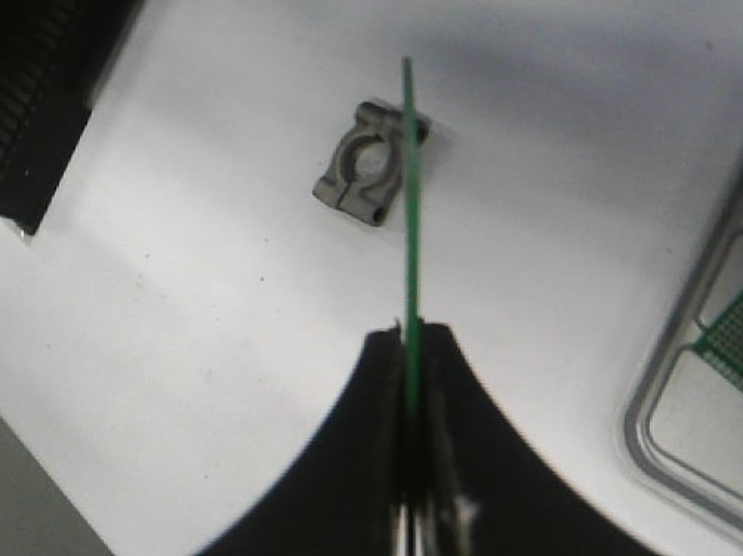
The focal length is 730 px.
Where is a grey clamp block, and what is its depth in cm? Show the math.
Position in the image: (363, 192)
Opposite edges: (345, 212), (392, 108)
Apparent size = sqrt((392 - 345)^2 + (212 - 108)^2) = 114 px
Physical size ≈ 5.2 cm
Depth = focal length * physical size / apparent size = 730 * 5.2 / 114 = 33.3 cm
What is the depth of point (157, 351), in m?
0.39
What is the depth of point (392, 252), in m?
0.33
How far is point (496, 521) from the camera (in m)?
0.07
